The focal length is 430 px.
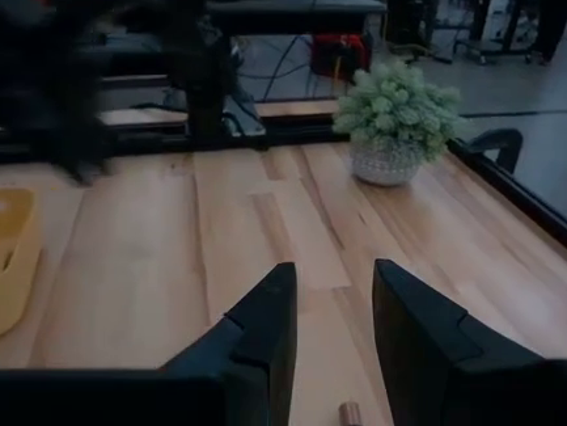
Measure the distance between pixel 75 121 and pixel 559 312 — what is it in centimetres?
42.3

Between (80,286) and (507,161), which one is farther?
(507,161)

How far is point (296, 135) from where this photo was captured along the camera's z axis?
25.60 inches

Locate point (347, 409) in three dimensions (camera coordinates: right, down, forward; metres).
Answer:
(0.043, 0.133, 0.290)

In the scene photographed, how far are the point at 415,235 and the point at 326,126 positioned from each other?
0.893ft

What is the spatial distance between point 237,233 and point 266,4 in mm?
597

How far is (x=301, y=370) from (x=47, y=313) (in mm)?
219

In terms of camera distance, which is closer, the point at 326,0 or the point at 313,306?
the point at 313,306

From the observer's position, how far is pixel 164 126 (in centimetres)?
64.6

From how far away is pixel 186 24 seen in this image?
51.5 cm

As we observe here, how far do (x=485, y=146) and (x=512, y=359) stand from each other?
62.2 centimetres

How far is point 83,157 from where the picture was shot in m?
0.280

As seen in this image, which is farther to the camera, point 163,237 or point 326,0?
point 326,0

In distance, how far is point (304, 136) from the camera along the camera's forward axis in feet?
2.145

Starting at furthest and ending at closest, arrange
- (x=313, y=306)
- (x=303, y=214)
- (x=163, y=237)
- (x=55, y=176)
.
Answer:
(x=55, y=176)
(x=303, y=214)
(x=163, y=237)
(x=313, y=306)

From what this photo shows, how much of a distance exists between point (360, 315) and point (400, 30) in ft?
13.629

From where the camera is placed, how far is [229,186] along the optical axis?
1.779 feet

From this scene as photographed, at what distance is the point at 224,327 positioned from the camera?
0.071m

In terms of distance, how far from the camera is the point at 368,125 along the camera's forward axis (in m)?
0.502

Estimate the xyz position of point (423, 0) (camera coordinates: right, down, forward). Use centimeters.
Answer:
(127.7, -193.6, 385.0)

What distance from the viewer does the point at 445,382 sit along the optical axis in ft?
0.207

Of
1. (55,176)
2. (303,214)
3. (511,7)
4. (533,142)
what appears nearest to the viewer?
(303,214)

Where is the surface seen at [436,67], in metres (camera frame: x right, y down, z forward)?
(1.442, -1.369, 3.991)
